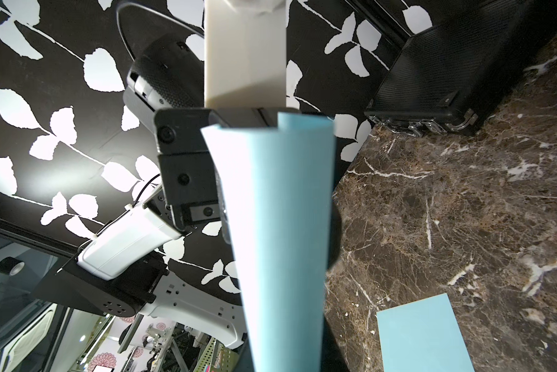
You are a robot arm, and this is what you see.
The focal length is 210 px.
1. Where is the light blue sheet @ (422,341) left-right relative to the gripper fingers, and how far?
Right: 178 mm.
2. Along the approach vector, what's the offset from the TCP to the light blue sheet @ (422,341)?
~105 mm.
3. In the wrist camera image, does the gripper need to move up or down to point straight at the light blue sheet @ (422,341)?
Down.
